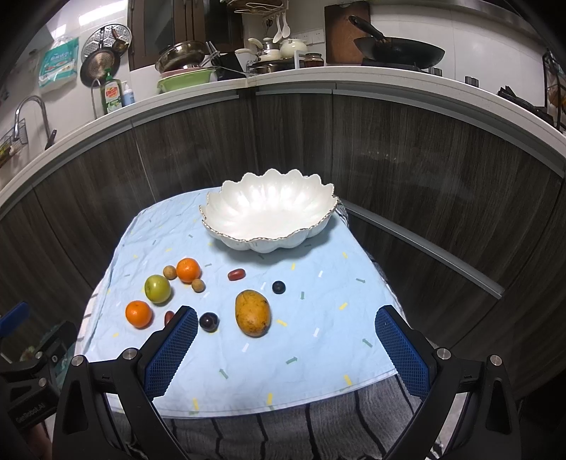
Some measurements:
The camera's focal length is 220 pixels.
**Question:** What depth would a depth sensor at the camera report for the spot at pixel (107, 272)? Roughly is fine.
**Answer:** 0.37m.

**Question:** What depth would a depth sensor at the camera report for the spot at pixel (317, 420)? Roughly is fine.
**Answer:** 0.19m.

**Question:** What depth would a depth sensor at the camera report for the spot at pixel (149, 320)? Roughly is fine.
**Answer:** 0.28m.

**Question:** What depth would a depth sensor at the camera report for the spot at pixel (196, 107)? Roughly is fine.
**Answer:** 0.58m.

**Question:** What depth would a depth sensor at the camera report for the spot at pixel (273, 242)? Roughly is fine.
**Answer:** 0.34m.

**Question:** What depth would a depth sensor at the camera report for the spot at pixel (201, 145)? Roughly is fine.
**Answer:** 0.67m.

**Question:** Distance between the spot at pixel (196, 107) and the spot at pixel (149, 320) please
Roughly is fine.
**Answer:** 0.66m.

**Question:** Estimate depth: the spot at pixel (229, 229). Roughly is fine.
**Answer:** 0.45m.

